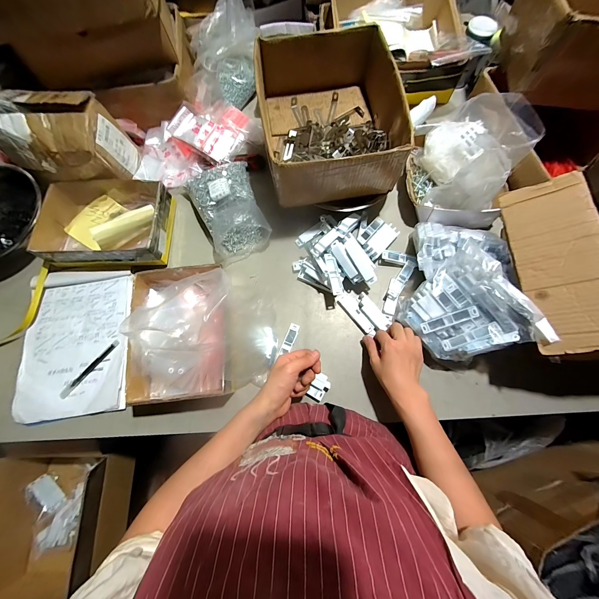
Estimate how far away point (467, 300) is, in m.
0.443
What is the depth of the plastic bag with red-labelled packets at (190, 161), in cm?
66.8
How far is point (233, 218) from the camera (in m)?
0.560
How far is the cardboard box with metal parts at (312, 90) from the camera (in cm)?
54.1
